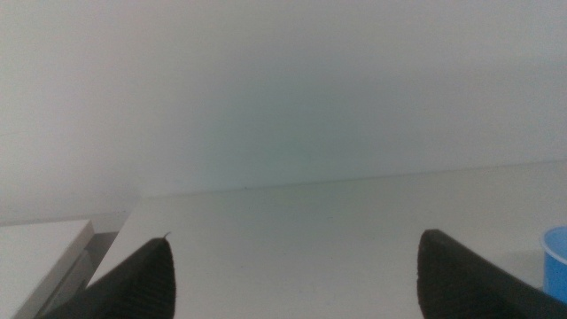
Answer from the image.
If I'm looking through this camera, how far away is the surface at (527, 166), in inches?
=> 26.1 in
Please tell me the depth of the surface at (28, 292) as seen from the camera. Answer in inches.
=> 17.4 in
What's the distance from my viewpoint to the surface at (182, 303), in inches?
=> 16.4 in
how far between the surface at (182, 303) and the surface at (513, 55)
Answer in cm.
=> 58.0 cm
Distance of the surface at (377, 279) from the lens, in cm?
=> 42.8 cm
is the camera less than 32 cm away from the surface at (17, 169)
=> No
